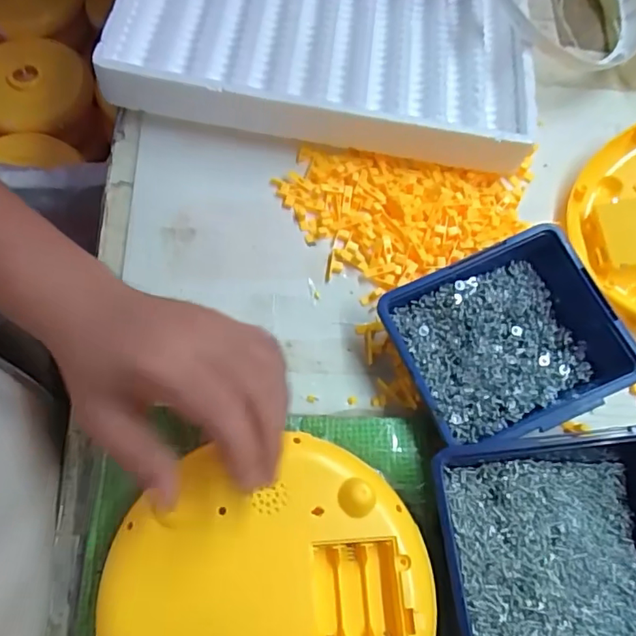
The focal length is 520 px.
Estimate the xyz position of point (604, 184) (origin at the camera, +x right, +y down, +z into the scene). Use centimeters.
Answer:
(24.7, -11.5, 46.4)

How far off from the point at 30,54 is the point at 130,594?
87.0cm

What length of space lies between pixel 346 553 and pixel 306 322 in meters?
0.164

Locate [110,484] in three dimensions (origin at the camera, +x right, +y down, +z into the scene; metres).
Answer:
(-0.129, 0.104, 0.315)

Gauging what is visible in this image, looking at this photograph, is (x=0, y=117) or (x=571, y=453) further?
(x=0, y=117)

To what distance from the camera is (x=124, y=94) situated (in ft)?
1.333

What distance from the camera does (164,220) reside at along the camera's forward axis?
0.409 meters

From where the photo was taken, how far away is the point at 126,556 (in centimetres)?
27.5

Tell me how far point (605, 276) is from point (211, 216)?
32.2cm

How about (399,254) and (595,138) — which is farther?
(595,138)

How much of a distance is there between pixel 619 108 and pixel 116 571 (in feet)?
1.850

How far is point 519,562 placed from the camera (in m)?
0.300

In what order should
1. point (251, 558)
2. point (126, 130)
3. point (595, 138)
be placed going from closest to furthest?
point (251, 558) → point (126, 130) → point (595, 138)

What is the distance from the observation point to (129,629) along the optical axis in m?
0.261

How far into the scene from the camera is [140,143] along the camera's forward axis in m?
0.431

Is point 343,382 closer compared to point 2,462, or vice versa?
point 2,462

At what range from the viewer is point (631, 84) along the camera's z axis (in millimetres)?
522

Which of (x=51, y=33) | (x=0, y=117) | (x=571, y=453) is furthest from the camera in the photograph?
(x=51, y=33)

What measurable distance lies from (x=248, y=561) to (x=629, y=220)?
15.22 inches

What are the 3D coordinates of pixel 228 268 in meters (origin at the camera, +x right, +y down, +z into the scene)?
(-0.069, -0.038, 0.399)

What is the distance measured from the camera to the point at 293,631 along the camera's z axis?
26.7 centimetres

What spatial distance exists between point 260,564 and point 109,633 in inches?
3.35

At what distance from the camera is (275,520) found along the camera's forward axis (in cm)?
28.6
